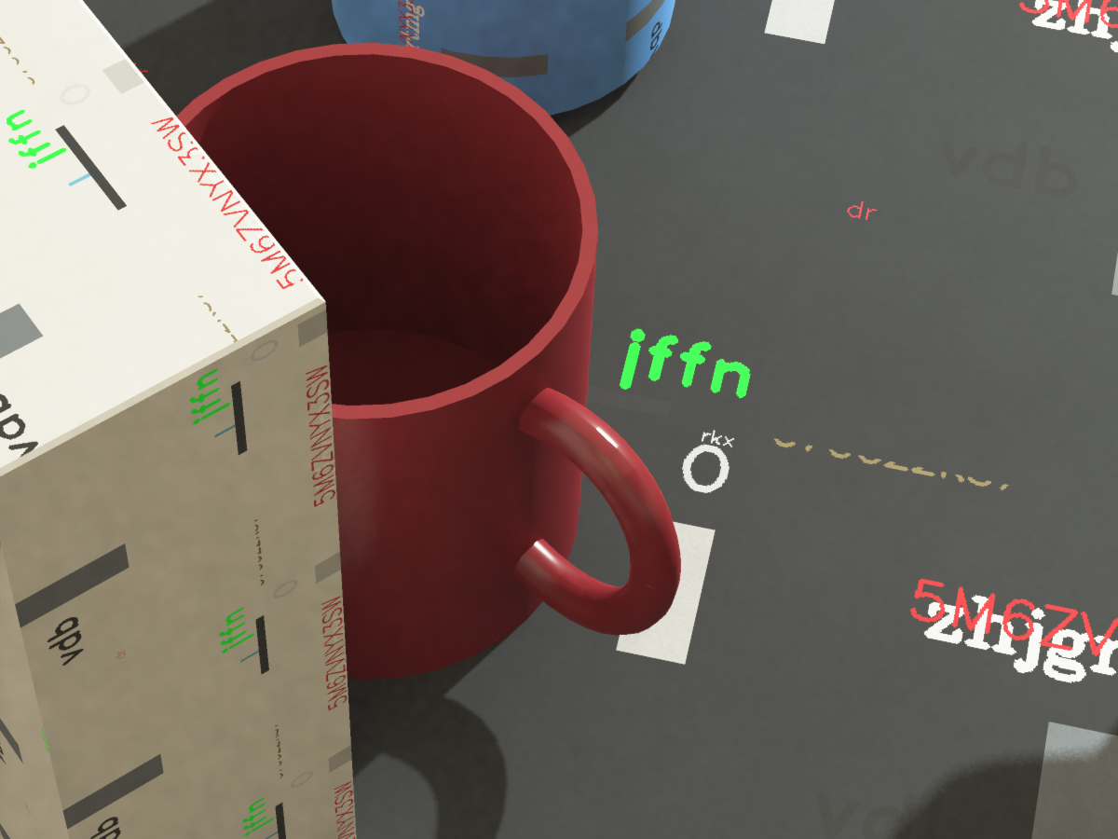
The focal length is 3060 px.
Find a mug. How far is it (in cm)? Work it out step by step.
Pixel: (429, 305)
Edge pixels: (351, 44), (526, 619)
Size in the image = sqrt((526 - 351)**2 + (619 - 44)**2) = 601 px
Physical size ~ 12.9 cm
Depth = focal length * physical size / size in the image = 3060 * 12.9 / 601 = 65.7 cm
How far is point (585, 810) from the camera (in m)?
0.63
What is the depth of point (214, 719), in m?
0.54
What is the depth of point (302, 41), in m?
0.75
